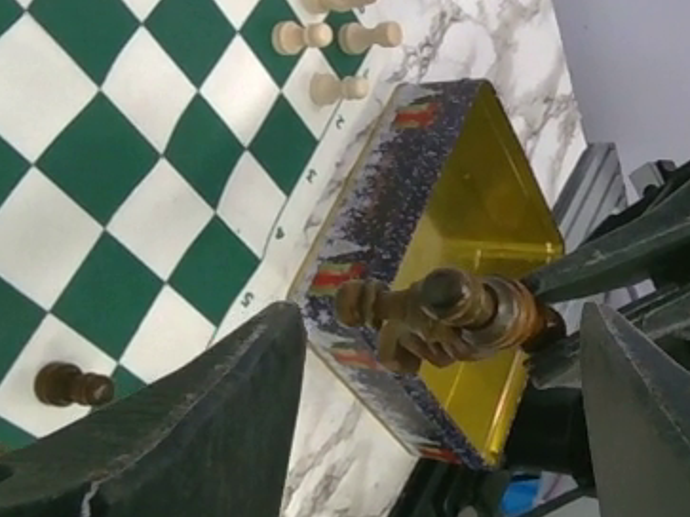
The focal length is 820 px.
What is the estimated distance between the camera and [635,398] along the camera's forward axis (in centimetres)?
9.4

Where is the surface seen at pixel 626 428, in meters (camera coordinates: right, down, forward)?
(0.035, 0.021, 0.100)

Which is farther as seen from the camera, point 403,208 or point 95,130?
point 403,208

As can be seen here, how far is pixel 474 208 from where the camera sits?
560 mm

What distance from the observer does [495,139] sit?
1.611 feet

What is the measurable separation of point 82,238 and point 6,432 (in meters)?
0.071

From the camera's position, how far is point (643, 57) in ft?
2.297

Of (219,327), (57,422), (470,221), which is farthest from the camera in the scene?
(470,221)

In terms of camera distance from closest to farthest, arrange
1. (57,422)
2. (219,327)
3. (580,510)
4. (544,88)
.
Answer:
(57,422), (219,327), (544,88), (580,510)

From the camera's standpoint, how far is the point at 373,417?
484 mm

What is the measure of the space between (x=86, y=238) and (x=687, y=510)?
0.923 feet

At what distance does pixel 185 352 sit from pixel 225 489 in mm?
266

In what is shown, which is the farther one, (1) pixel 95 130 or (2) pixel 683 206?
(1) pixel 95 130

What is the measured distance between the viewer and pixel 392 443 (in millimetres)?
500

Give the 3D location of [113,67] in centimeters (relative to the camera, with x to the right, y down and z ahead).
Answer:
(-8.6, -7.3, 32.5)

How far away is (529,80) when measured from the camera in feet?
2.074

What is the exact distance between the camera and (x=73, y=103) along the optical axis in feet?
1.030

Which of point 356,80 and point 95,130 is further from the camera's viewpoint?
point 356,80

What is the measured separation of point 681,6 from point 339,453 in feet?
1.541

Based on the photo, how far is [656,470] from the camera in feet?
0.273

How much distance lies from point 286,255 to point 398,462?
168 mm

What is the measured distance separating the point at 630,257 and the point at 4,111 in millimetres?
213

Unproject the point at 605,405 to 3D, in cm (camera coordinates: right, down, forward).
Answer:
(3.7, 2.1, 11.4)
